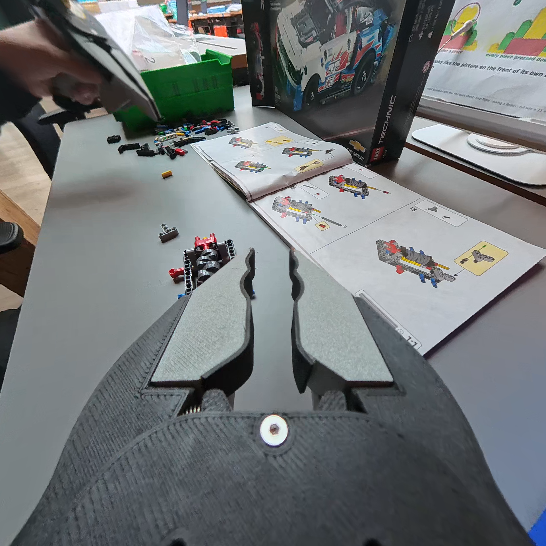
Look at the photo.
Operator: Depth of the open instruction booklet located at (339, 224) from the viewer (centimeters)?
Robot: The depth is 28 cm.
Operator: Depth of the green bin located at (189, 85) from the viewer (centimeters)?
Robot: The depth is 53 cm.
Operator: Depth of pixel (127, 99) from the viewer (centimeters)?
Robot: The depth is 33 cm.
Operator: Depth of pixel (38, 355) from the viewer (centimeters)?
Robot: The depth is 20 cm.
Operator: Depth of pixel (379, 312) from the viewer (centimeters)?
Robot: The depth is 20 cm.
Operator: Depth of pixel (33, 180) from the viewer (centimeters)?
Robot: The depth is 206 cm.
